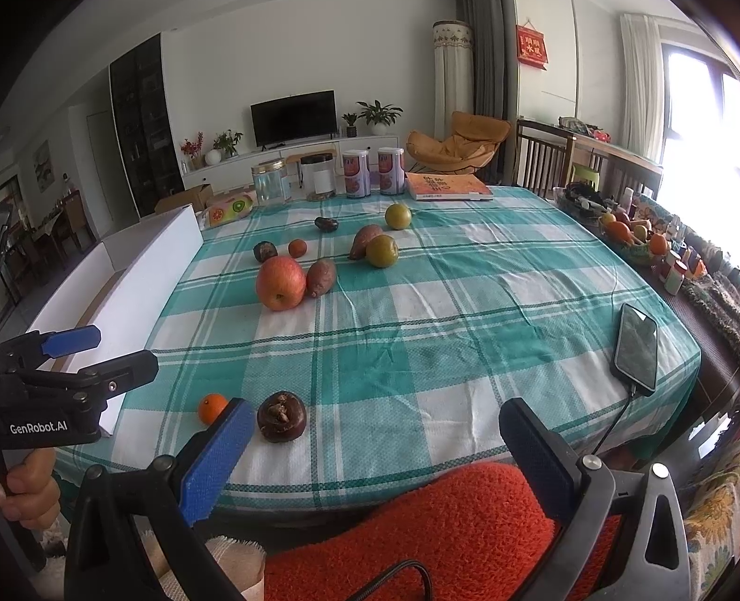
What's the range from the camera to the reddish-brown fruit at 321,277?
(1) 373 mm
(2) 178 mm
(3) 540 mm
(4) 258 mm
(1)

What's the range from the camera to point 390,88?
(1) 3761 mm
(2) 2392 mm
(2)

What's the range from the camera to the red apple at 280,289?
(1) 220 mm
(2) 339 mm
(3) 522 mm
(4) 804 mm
(2)

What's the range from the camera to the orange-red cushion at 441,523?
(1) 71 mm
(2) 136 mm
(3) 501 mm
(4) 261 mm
(2)

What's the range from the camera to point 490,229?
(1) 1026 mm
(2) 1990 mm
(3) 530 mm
(3)

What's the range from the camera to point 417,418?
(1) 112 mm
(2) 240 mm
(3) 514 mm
(2)

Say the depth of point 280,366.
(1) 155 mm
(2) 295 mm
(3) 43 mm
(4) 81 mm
(2)

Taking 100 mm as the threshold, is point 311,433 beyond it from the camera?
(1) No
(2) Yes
(2)

